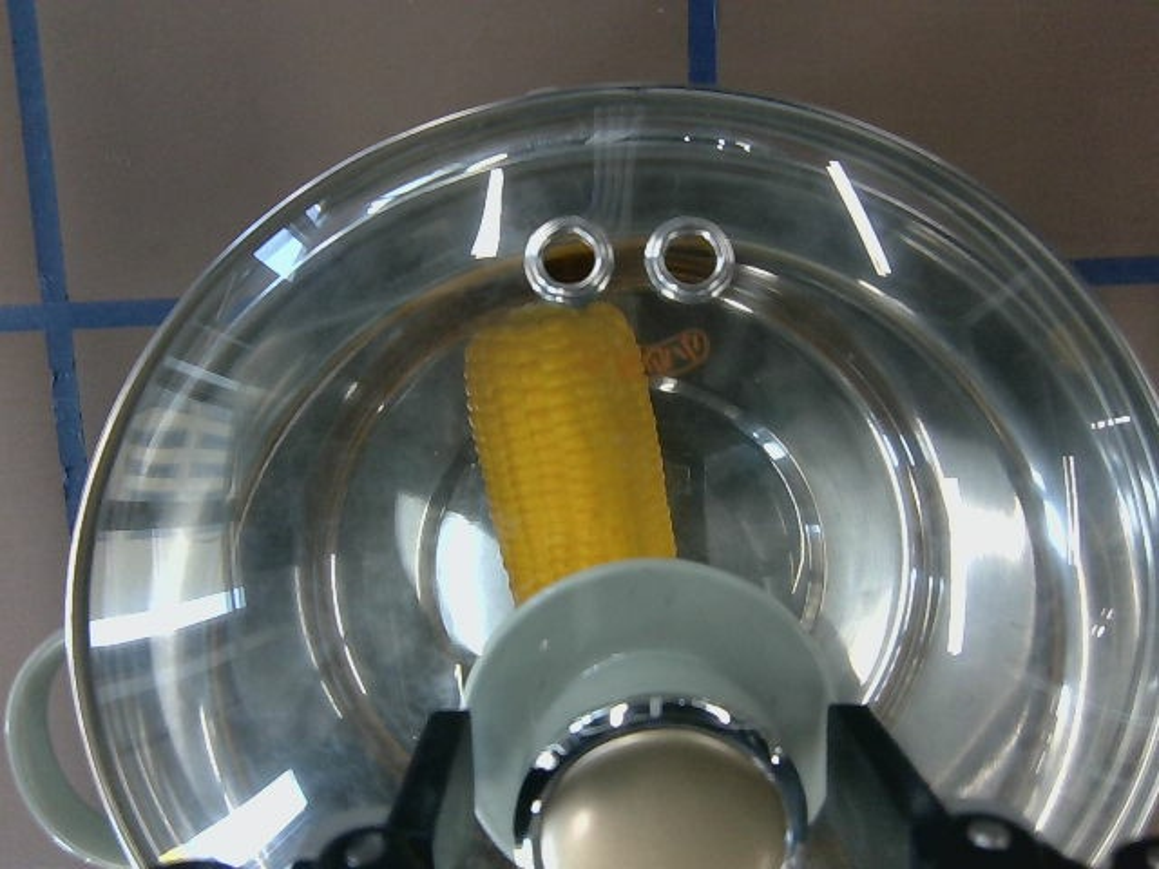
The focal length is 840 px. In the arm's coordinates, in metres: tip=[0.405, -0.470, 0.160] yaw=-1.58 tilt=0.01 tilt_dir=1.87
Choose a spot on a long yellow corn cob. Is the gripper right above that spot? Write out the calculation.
Long yellow corn cob: pixel (556, 384)
Spot straight below the gripper: (647, 743)
Offset right in the picture ≈ -0.019 m
Offset up in the picture ≈ 0.066 m
Picture right, in the arm's axes = (cos(yaw), sin(yaw)) = (cos(-1.58), sin(-1.58)) = (-0.009, -1.000)
Picture up, in the arm's axes = (-sin(yaw), cos(yaw)) = (1.000, -0.009)
Move = offset right × picture right + offset up × picture up = -0.019 × (-0.009, -1.000) + 0.066 × (1.000, -0.009) = (0.066, 0.018) m
Target = tip + move = (0.405, -0.470) + (0.066, 0.018) = (0.471, -0.452) m
Distance to move = √(0.066² + 0.018²) = 0.068 m
Lined up (within 0.02 m)? 0.068 ≥ 0.02, so no
